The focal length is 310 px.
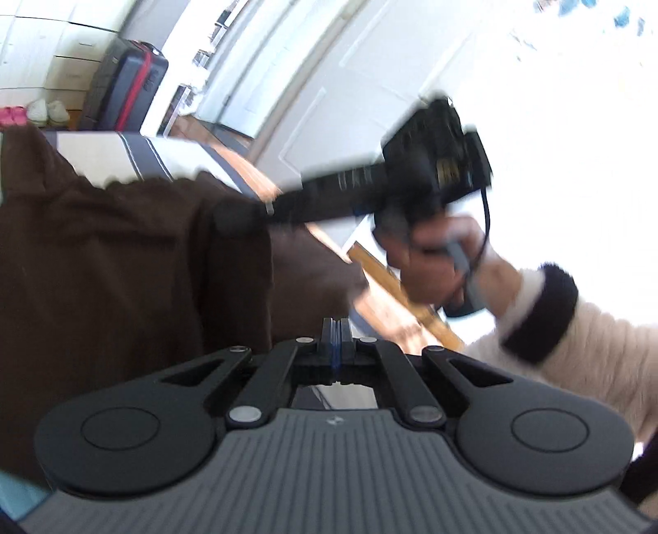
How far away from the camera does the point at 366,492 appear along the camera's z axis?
41 millimetres

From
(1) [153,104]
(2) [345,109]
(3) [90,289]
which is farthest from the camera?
(2) [345,109]

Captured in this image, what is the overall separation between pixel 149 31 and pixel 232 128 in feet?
5.175

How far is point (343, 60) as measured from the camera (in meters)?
1.487

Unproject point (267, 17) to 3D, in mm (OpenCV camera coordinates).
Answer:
(-561, -1931, 1896)

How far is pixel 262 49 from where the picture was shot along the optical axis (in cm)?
206.0

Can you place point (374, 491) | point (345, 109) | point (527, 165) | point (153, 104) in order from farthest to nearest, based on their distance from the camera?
point (345, 109)
point (527, 165)
point (153, 104)
point (374, 491)

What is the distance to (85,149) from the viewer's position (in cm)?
29.6

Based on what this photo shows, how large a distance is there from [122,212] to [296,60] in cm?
236.8

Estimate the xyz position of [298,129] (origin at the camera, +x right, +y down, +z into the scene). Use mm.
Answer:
(-219, -735, 1694)

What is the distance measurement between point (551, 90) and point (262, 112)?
2.146 m

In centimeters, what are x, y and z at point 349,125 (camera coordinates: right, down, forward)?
(7.1, -68.4, 153.2)

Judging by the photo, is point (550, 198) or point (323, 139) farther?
point (323, 139)

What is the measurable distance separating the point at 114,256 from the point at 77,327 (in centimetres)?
8.3

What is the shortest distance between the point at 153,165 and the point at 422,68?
139.4 cm

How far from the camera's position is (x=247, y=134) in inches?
97.53

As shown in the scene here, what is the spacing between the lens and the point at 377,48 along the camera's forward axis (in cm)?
137.4

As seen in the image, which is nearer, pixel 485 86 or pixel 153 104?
pixel 153 104

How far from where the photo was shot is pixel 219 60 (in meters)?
2.015

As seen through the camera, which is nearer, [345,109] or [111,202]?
[111,202]

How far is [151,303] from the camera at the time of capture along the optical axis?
202mm

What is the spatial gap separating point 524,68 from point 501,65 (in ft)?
0.396

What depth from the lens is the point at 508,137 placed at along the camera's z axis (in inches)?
46.52
